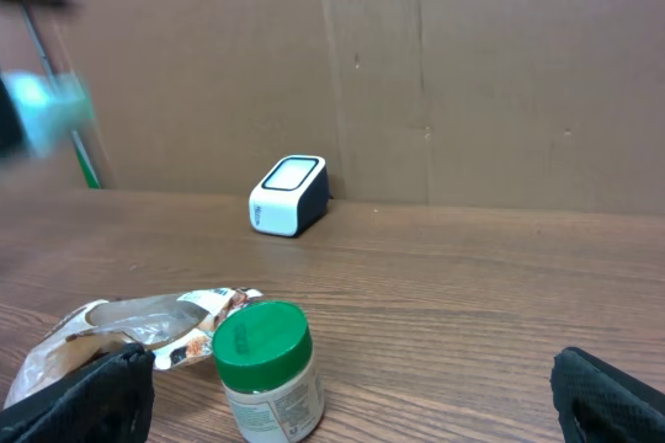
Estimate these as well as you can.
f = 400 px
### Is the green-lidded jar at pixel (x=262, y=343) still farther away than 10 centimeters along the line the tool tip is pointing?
Yep

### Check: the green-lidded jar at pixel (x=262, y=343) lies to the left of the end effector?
Yep

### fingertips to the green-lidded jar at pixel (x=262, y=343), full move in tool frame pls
6.6 centimeters left, 11.2 centimeters down, 13.3 centimeters forward

